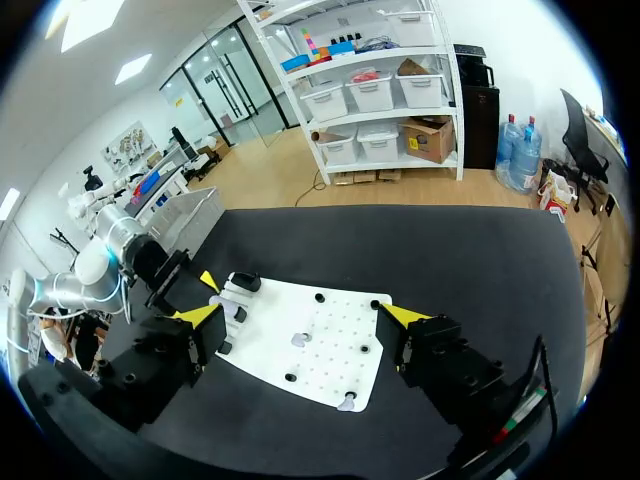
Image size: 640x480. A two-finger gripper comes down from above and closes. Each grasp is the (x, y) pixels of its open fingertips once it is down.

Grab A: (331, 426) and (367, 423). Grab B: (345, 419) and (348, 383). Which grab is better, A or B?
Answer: B

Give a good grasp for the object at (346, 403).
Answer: [[334, 398], [366, 402]]

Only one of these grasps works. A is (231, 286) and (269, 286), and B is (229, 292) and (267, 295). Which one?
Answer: A

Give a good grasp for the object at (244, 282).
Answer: [[233, 294], [268, 272]]

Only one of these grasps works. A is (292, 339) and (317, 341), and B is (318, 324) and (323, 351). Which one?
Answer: A

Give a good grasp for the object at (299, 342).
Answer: [[283, 339], [327, 339]]

